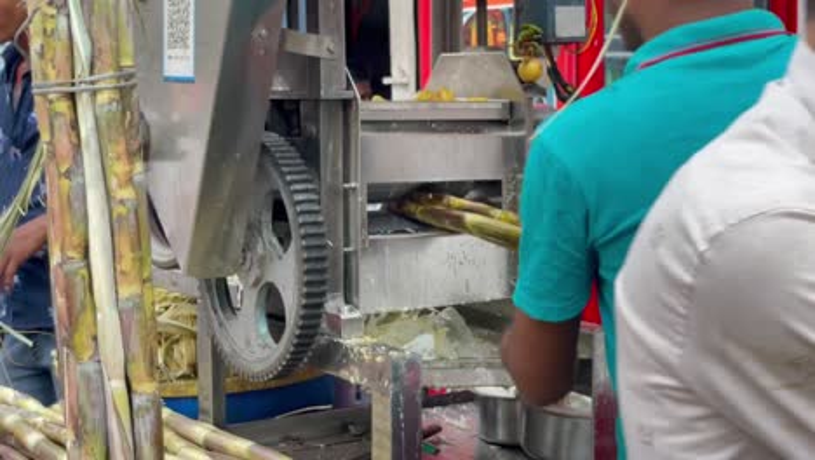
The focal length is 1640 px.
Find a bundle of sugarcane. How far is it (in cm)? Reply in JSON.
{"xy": [462, 216], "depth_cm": 256.1}
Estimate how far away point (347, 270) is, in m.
2.527
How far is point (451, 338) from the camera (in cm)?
270.5
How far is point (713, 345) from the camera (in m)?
1.469
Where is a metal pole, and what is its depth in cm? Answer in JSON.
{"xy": [209, 375], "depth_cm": 277.7}
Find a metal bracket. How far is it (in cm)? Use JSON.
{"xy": [309, 44], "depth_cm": 247.7}
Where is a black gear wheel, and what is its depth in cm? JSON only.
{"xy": [274, 274], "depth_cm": 254.7}
